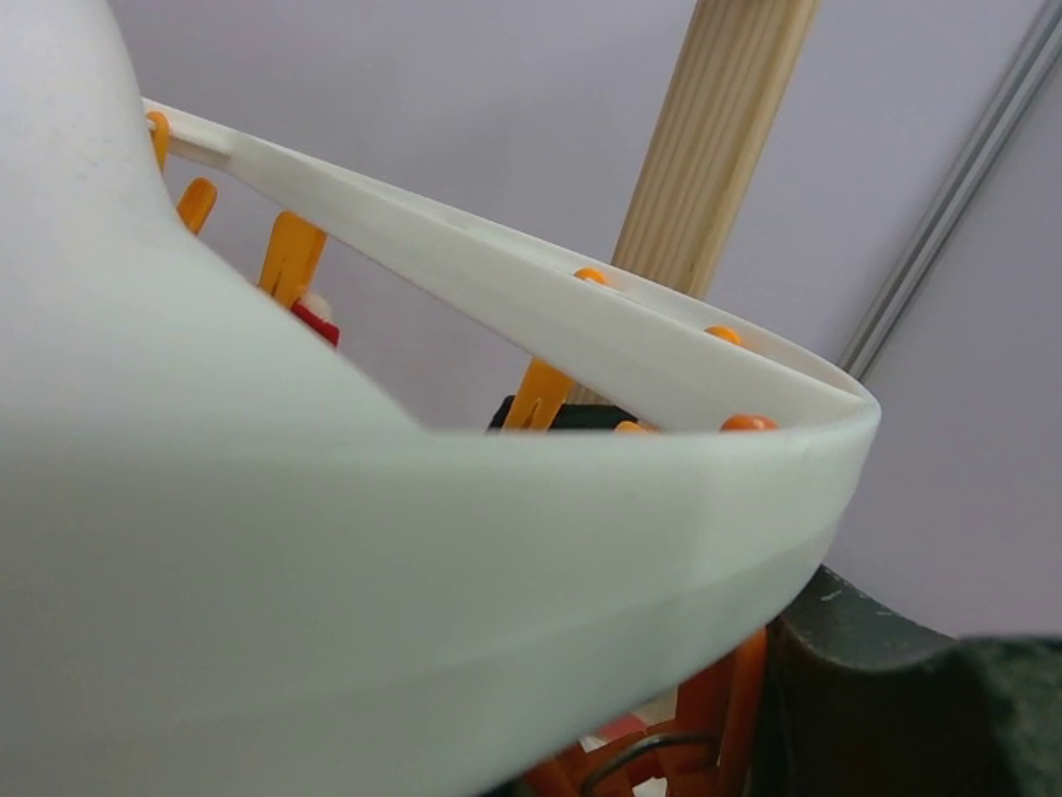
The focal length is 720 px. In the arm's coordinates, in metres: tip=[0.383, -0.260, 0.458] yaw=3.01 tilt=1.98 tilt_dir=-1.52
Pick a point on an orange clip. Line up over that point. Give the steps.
Orange clip: at (304, 244)
Spot straight below the gripper: (640, 491)
Offset right in the image ≈ -0.132 m
Offset up in the image ≈ 0.155 m
Image right, in the arm's axes = (cos(yaw), sin(yaw)) = (cos(3.01), sin(3.01)) = (-0.991, 0.131)
Image up, in the arm's axes = (-sin(yaw), cos(yaw)) = (-0.131, -0.991)
Move = offset right × image right + offset up × image up = -0.132 × (-0.991, 0.131) + 0.155 × (-0.131, -0.991) = (0.111, -0.171) m
New position = tip + move = (0.383, -0.260) + (0.111, -0.171) = (0.494, -0.431) m
Length of the move = √(0.111² + (-0.171)²) = 0.204 m
Lined up before moving (within 0.02 m)? 0.204 ≥ 0.02, so no
